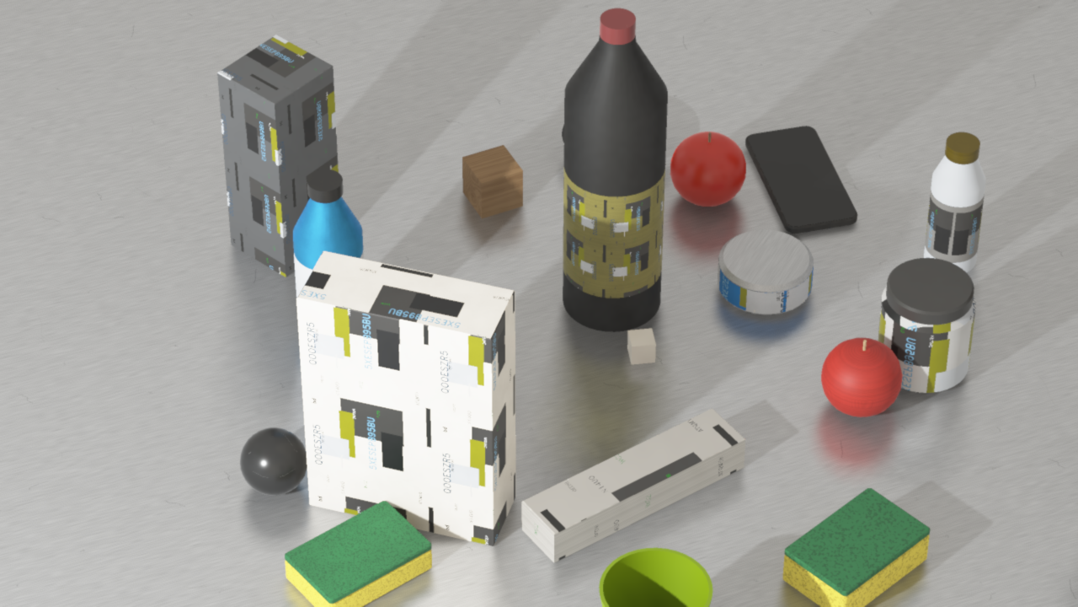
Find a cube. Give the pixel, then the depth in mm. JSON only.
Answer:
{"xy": [493, 181], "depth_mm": 2954}

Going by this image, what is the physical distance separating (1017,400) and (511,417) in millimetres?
467

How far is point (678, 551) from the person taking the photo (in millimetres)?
2541

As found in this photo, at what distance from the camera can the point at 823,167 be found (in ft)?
9.910

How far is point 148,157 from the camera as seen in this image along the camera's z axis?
119.81 inches

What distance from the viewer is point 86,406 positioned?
2.786 meters

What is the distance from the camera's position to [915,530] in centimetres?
262.6

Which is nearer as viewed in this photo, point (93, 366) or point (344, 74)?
point (93, 366)

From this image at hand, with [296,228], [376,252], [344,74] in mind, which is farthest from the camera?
[344,74]

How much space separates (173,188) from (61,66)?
225mm

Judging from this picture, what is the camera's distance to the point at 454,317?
2.527m

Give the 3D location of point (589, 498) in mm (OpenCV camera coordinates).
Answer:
(42, 160, 2654)

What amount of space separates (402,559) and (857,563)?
36.8 centimetres

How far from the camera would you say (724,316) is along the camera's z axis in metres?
2.875

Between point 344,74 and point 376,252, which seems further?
point 344,74

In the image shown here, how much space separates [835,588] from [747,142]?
0.604 m

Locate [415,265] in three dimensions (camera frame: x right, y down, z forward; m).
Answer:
(-0.112, -0.034, 2.926)

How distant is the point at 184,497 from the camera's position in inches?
106.43

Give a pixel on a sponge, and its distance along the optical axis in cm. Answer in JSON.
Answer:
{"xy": [856, 552], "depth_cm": 260.7}
